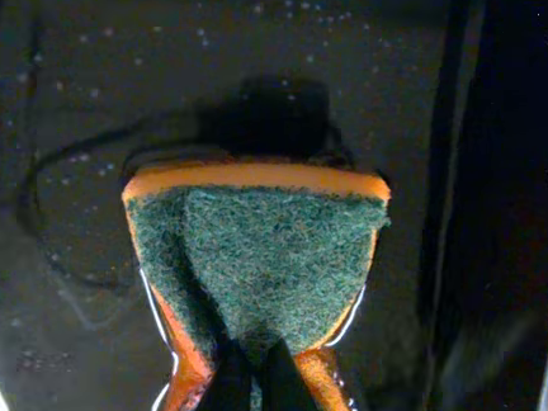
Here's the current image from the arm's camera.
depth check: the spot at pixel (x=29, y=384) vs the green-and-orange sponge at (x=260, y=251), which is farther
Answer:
Comparing the green-and-orange sponge at (x=260, y=251) and the spot at pixel (x=29, y=384), the more distant object is the spot at pixel (x=29, y=384).
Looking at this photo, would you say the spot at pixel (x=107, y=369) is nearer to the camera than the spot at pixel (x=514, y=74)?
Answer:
no
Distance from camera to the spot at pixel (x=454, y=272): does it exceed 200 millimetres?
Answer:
no
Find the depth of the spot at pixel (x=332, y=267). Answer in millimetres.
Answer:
The distance from the camera to the spot at pixel (x=332, y=267) is 94 millimetres.
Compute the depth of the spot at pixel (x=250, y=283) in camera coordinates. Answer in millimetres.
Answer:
From the lens, the spot at pixel (x=250, y=283) is about 91 millimetres away.
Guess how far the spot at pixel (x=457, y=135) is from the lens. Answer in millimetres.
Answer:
Seen from the camera, the spot at pixel (x=457, y=135) lies at a depth of 106 millimetres.
